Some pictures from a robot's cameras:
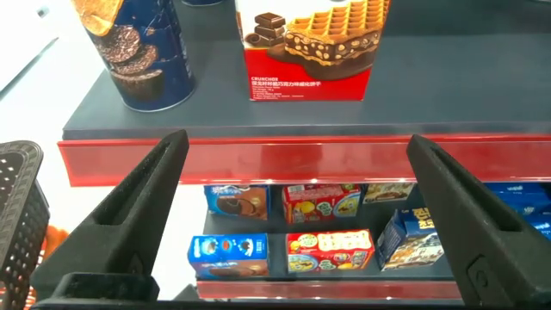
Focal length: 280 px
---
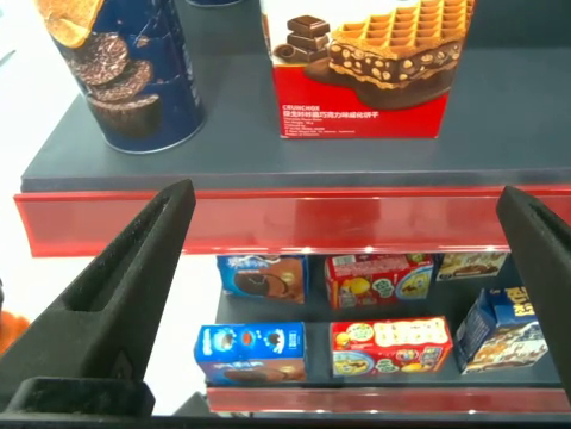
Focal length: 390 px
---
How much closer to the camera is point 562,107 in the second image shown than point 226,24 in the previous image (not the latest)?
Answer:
8.2 cm
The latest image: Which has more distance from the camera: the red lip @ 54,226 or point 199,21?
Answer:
point 199,21
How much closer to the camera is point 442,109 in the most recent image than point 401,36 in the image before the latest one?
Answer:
8.0 cm
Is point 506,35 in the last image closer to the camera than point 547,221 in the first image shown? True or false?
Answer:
true
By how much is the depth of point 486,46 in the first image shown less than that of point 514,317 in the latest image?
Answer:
13.7 cm
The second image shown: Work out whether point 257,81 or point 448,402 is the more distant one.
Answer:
point 448,402
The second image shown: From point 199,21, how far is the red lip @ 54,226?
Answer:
approx. 20.9 cm
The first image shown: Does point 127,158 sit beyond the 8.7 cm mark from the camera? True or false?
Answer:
true
